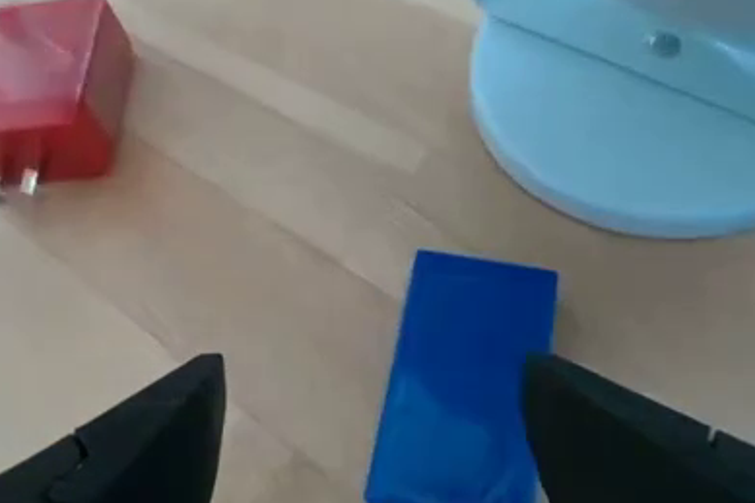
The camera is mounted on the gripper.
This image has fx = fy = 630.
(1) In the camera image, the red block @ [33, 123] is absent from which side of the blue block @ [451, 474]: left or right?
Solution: right
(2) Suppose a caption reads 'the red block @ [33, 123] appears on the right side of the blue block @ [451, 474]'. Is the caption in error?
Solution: yes
